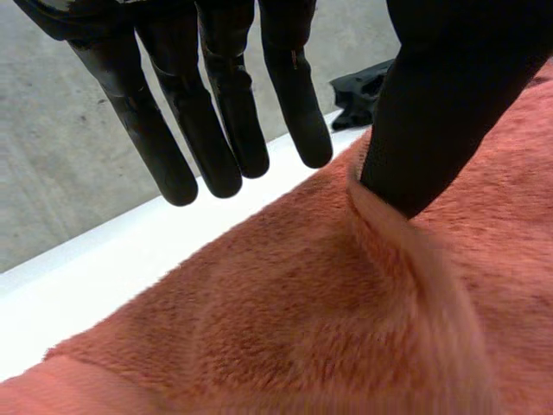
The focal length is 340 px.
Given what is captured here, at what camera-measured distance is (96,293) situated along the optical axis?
0.221 metres

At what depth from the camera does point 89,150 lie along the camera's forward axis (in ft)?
1.650

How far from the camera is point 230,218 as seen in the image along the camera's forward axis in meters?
0.274

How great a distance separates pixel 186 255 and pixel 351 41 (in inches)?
34.81

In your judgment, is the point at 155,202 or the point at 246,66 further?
the point at 246,66

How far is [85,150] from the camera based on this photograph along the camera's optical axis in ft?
1.639

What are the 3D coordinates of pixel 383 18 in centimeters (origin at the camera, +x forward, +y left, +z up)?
(101.4, -31.9, 57.8)

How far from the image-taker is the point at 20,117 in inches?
17.66

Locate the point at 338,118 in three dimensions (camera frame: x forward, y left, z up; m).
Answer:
(0.473, -0.085, 0.128)

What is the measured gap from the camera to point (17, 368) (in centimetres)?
16.1

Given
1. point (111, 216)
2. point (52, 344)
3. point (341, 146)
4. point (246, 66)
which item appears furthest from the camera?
point (246, 66)

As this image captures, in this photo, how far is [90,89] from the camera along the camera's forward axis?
1.651ft

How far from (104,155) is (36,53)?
0.513ft

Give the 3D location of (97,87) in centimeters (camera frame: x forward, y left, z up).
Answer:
(50.9, 27.3, 18.6)

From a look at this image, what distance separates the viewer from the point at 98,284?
23.6 centimetres

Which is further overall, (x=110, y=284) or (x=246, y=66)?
(x=246, y=66)

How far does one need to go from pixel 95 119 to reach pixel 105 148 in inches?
1.73

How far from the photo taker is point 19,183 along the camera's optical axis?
0.449 metres

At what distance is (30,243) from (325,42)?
29.86 inches

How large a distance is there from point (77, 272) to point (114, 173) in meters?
0.276

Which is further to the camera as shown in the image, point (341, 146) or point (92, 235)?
point (92, 235)

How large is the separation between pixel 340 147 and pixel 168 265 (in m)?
0.245

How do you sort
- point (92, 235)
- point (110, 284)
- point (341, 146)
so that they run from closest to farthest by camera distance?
1. point (110, 284)
2. point (341, 146)
3. point (92, 235)
